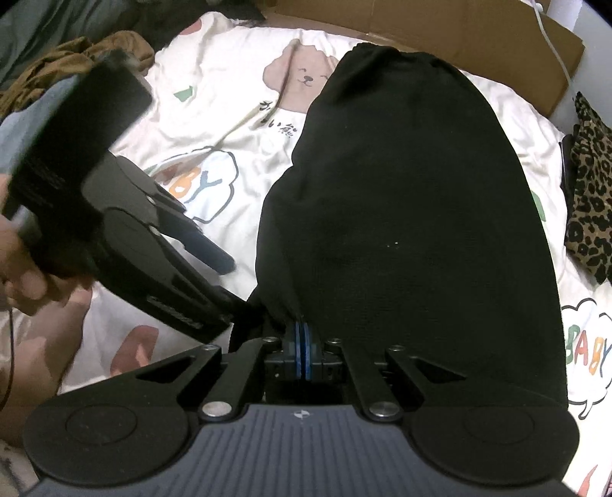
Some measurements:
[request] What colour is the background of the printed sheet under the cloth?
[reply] The background of the sheet is white.
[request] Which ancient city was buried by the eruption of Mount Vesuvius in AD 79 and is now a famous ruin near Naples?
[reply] Pompeii was buried by the eruption of Mount Vesuvius in AD 79.
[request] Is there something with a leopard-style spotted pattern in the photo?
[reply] Yes, at the right edge.
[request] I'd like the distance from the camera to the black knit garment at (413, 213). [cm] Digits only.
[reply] 24.7
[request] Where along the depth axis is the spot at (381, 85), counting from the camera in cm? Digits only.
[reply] 31.2
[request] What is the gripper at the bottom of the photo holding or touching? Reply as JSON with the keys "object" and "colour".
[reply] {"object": "cloth", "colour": "black"}
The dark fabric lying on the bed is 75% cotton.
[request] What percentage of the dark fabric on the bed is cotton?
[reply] The dark fabric is 75% cotton.
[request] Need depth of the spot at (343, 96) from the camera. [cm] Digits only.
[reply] 30.3
